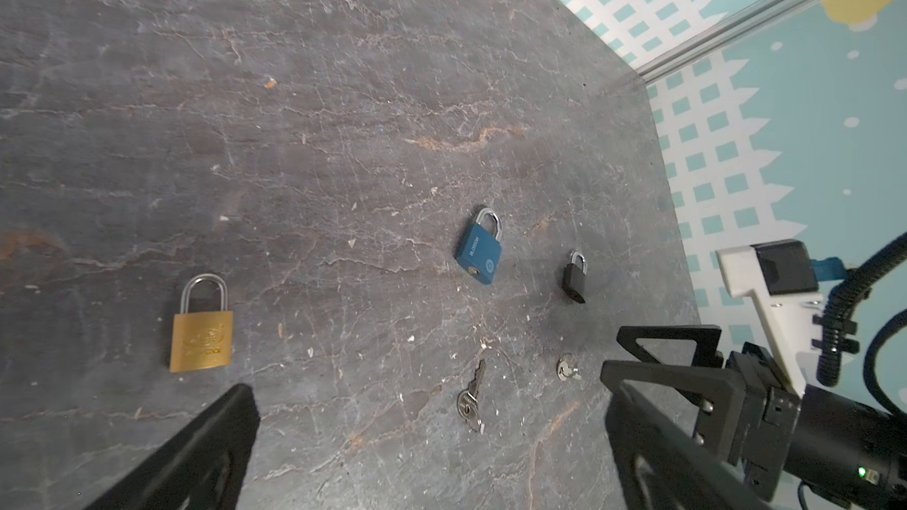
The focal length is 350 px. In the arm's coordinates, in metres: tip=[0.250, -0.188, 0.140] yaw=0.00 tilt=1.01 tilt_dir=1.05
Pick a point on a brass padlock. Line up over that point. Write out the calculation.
Brass padlock: pixel (201, 331)
Going straight down, the gripper lands at: (276, 378)
Gap right in the image: about -0.041 m
Gap up in the image: about 0.022 m
Image right, in the arm's axes = (cos(yaw), sin(yaw)) = (cos(0.00), sin(0.00)) = (1.000, 0.000)
Image up, in the arm's axes = (-sin(yaw), cos(yaw)) = (0.000, 1.000)
Move = gap right * image right + gap up * image up = -0.041 * (1.000, 0.000) + 0.022 * (0.000, 1.000) = (-0.041, 0.022) m
Goal = tip + move = (0.250, -0.188) + (-0.041, 0.022) = (0.209, -0.166) m
Distance to move = sqrt((-0.041)^2 + 0.022^2) = 0.047 m
Lined up before the move (within 0.02 m)? 0.047 >= 0.02, so no
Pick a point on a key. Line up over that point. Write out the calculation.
Key: pixel (470, 394)
Going straight down, the gripper lands at: (276, 378)
Gap right in the image: about 0.143 m
Gap up in the image: about -0.018 m
Image right, in the arm's axes = (cos(yaw), sin(yaw)) = (cos(0.00), sin(0.00)) = (1.000, 0.000)
Image up, in the arm's axes = (-sin(yaw), cos(yaw)) = (0.000, 1.000)
Move = gap right * image right + gap up * image up = 0.143 * (1.000, 0.000) + (-0.018) * (0.000, 1.000) = (0.143, -0.018) m
Goal = tip + move = (0.250, -0.188) + (0.143, -0.018) = (0.393, -0.206) m
Distance to move = sqrt(0.143^2 + (-0.018)^2) = 0.144 m
Lined up before the move (within 0.02 m)? 0.144 >= 0.02, so no
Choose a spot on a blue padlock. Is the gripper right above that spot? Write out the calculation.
Blue padlock: pixel (477, 257)
Going straight down, the gripper lands at: (276, 378)
Gap right in the image: about 0.144 m
Gap up in the image: about 0.079 m
Image right, in the arm's axes = (cos(yaw), sin(yaw)) = (cos(0.00), sin(0.00)) = (1.000, 0.000)
Image up, in the arm's axes = (-sin(yaw), cos(yaw)) = (0.000, 1.000)
Move = gap right * image right + gap up * image up = 0.144 * (1.000, 0.000) + 0.079 * (0.000, 1.000) = (0.144, 0.079) m
Goal = tip + move = (0.250, -0.188) + (0.144, 0.079) = (0.394, -0.109) m
Distance to move = sqrt(0.144^2 + 0.079^2) = 0.164 m
Lined up (within 0.02 m)? 0.164 >= 0.02, so no
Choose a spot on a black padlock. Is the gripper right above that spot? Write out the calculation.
Black padlock: pixel (575, 274)
Going straight down, the gripper lands at: (276, 378)
Gap right in the image: about 0.296 m
Gap up in the image: about 0.081 m
Image right, in the arm's axes = (cos(yaw), sin(yaw)) = (cos(0.00), sin(0.00)) = (1.000, 0.000)
Image up, in the arm's axes = (-sin(yaw), cos(yaw)) = (0.000, 1.000)
Move = gap right * image right + gap up * image up = 0.296 * (1.000, 0.000) + 0.081 * (0.000, 1.000) = (0.296, 0.081) m
Goal = tip + move = (0.250, -0.188) + (0.296, 0.081) = (0.546, -0.107) m
Distance to move = sqrt(0.296^2 + 0.081^2) = 0.307 m
Lined up (within 0.02 m)? 0.307 >= 0.02, so no
